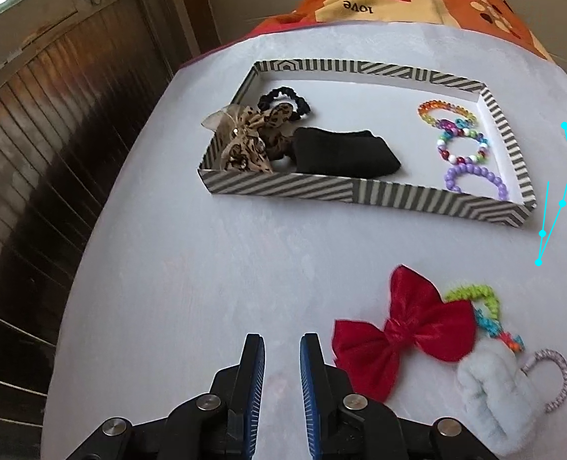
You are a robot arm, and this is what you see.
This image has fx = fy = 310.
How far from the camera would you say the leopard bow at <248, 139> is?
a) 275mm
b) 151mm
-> a)
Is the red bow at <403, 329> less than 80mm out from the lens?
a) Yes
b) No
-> b)
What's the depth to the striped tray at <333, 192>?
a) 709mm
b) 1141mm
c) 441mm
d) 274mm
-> d)
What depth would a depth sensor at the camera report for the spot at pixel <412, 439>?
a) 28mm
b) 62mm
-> b)
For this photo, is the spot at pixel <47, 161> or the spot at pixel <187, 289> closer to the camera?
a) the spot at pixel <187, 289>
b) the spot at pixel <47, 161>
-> a)
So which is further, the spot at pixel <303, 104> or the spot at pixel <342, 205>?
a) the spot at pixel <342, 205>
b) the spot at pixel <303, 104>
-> b)
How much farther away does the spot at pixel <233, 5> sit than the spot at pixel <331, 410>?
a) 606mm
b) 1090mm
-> a)
